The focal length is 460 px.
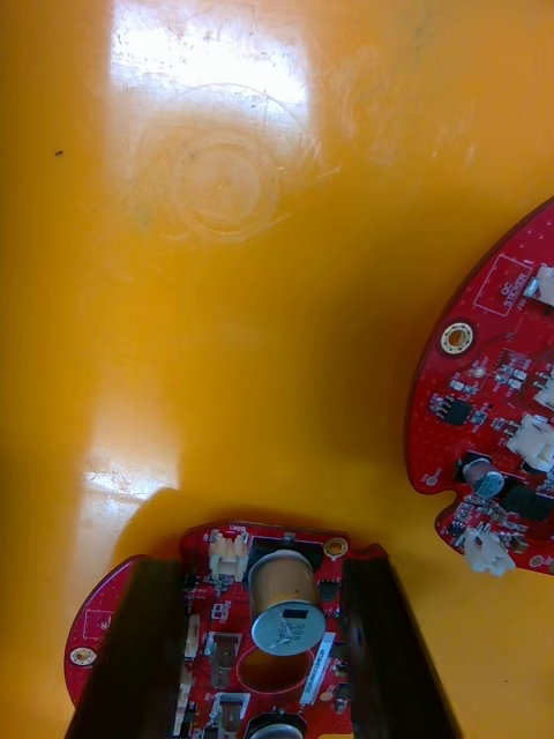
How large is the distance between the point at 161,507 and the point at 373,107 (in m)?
0.102

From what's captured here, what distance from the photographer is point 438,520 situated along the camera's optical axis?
0.100 metres

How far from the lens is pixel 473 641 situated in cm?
12.4

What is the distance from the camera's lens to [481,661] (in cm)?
12.7

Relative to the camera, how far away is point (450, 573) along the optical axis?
0.117 m

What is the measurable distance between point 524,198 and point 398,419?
5.2cm

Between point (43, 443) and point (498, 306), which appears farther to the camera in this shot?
point (43, 443)

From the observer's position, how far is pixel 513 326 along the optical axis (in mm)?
82

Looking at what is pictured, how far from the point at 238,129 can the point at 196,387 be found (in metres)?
0.054

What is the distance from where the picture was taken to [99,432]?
10.9 cm

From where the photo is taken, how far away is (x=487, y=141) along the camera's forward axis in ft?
0.279

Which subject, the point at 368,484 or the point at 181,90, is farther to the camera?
the point at 368,484

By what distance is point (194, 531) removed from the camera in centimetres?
10.9

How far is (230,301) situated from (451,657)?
0.118 metres

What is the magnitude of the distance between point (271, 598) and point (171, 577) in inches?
0.85

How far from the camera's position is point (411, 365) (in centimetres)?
10.0

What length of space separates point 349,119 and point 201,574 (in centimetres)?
10.6

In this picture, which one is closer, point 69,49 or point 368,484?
point 69,49

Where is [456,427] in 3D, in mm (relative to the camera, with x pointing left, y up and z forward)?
(-38, -14, 89)

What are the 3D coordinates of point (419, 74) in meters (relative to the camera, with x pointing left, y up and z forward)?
(-0.028, 0.052, 0.082)

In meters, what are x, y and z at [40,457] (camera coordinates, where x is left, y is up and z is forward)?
(0.056, -0.025, 0.112)
